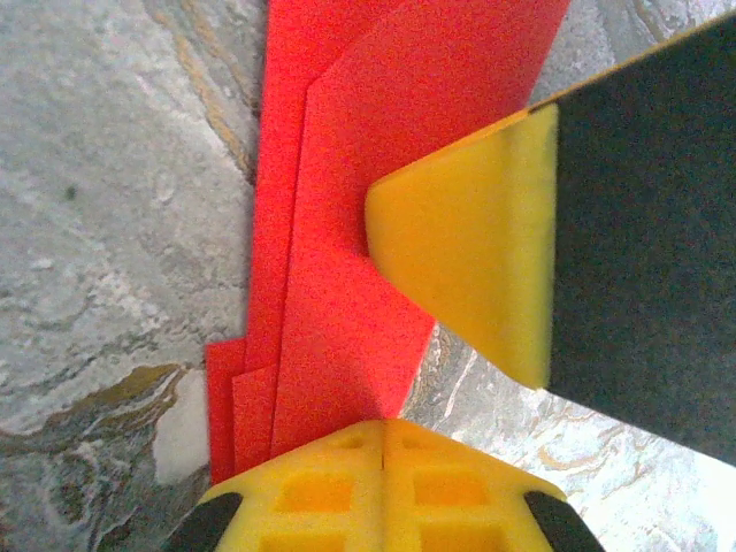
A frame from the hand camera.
What is the depth value of pixel (422, 207), in inches?
About 2.5 in
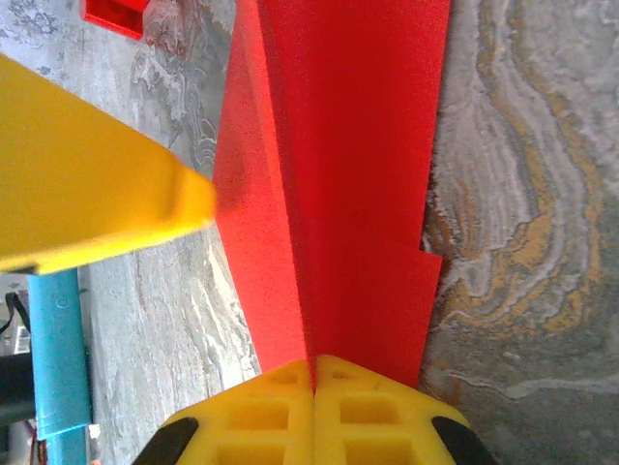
What is the depth value of pixel (347, 180), in inches?
About 3.8 in
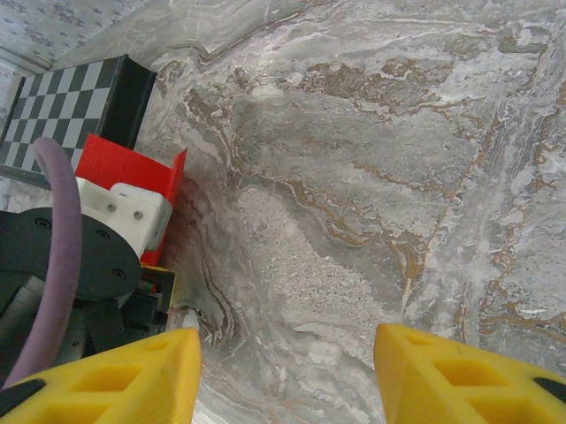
What is the depth value of pixel (400, 238), in inches?
About 8.8 in
